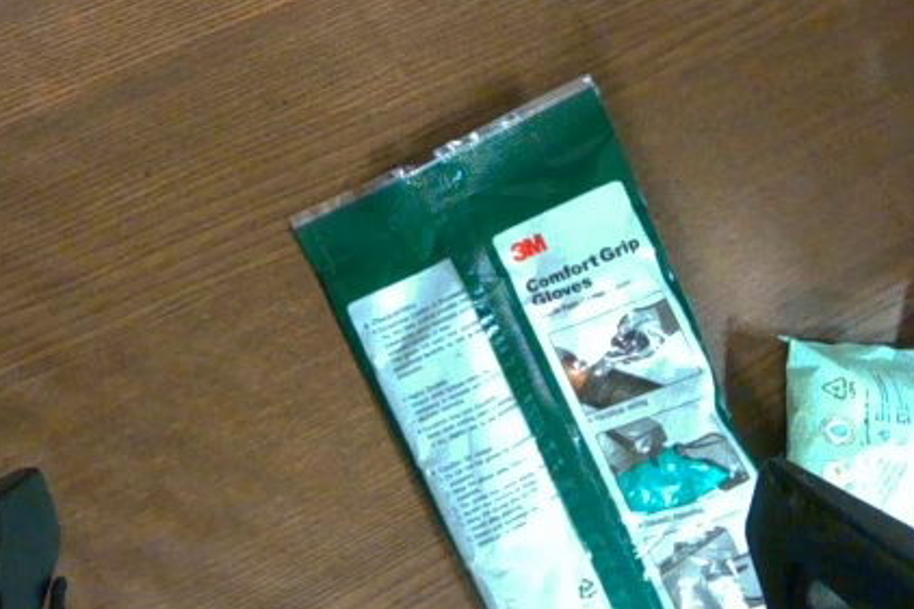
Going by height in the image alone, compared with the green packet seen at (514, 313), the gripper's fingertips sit lower.
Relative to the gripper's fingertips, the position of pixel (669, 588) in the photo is lower.
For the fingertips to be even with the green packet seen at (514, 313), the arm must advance 7 inches.
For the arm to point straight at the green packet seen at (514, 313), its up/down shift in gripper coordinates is 3 inches down.
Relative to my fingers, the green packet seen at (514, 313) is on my right.
